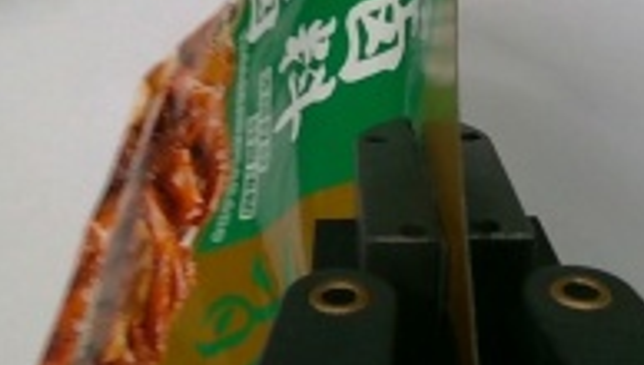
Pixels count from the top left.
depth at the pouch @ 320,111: 16.1 cm
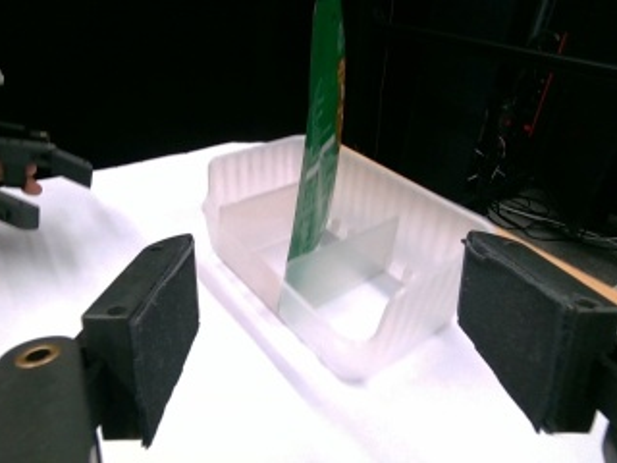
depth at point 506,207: 197.4 cm
